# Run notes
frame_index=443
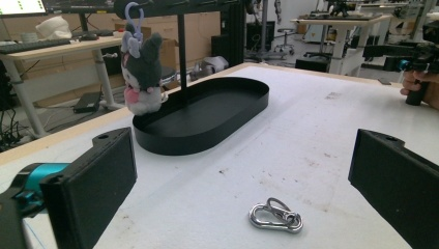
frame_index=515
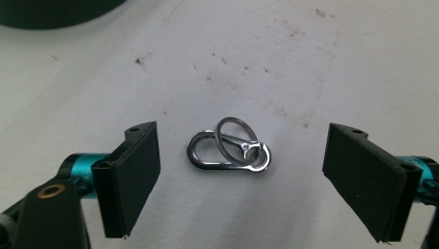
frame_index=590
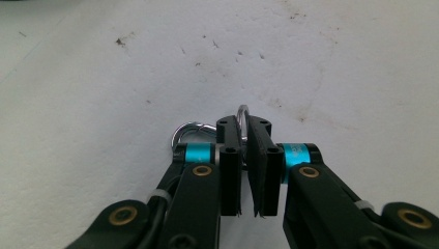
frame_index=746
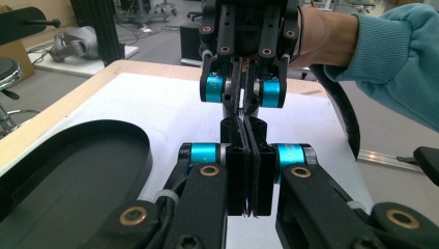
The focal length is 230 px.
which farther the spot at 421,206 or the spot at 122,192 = The spot at 421,206
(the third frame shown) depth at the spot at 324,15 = 15 centimetres
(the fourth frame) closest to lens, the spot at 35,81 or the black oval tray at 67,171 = The black oval tray at 67,171
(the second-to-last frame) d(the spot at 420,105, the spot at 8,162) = 24 centimetres
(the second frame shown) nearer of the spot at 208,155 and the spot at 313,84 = The spot at 208,155
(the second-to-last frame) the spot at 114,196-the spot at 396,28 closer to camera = The spot at 114,196
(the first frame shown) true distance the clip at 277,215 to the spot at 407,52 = 42 centimetres
